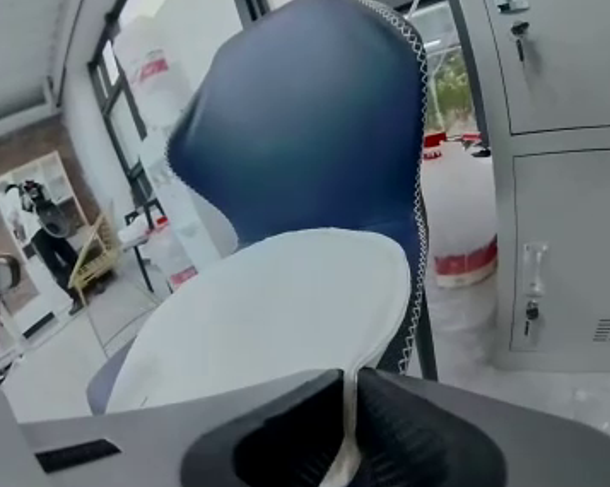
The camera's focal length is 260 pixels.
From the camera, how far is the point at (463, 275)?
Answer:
57cm.
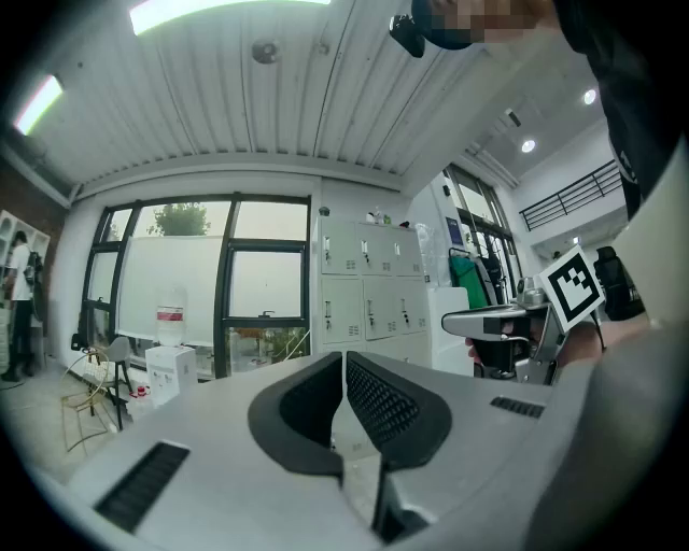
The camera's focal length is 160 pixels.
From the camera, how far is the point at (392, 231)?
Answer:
138cm.
